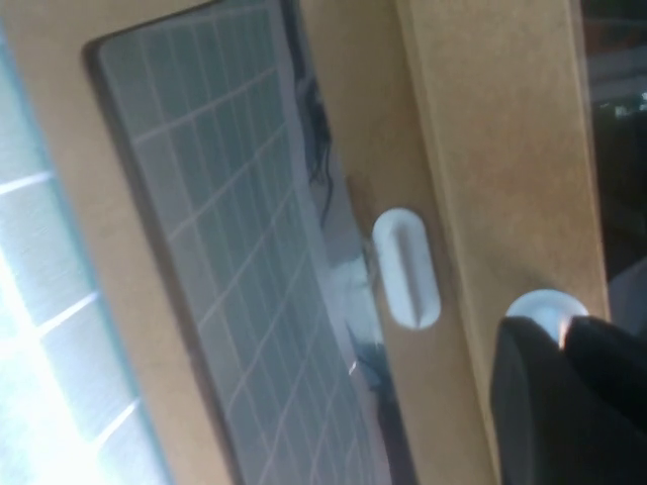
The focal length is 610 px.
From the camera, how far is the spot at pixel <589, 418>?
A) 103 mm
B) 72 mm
B
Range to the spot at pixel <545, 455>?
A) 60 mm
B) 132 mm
A
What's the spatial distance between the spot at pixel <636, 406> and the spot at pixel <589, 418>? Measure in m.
0.015 m
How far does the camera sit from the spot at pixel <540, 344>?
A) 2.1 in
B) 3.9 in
B
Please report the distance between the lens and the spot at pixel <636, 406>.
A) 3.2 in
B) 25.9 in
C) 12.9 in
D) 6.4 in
A
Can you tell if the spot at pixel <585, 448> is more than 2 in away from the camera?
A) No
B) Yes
B
